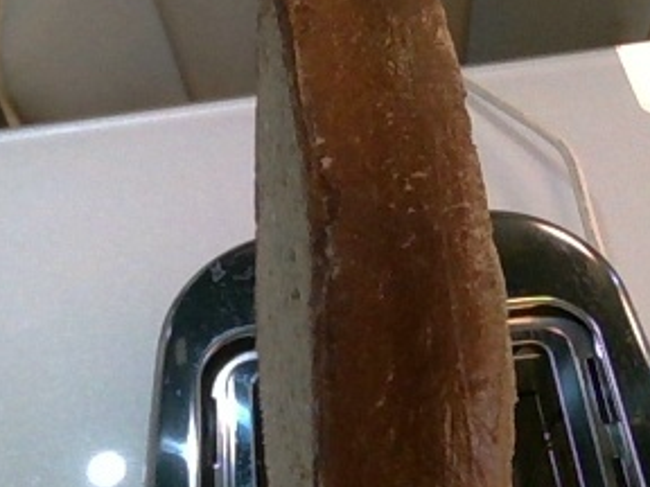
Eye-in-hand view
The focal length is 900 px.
**Question:** How far apart are the bread seen at x=398, y=357 and the surface at x=506, y=156 in real space, point to point in m? Format: JSON
**Answer:** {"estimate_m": 0.50}

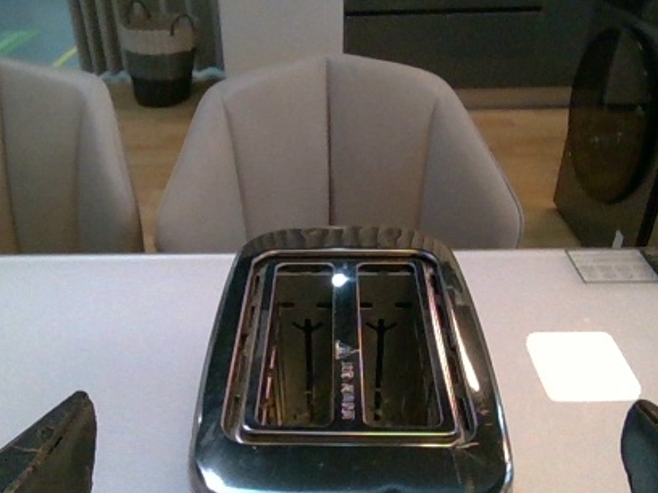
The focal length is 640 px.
**Question:** How far apart are the surface at x=123, y=435 and the silver two-slot toaster seen at x=352, y=414 in real space, point to point in m? Format: JSON
**Answer:** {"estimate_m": 0.31}

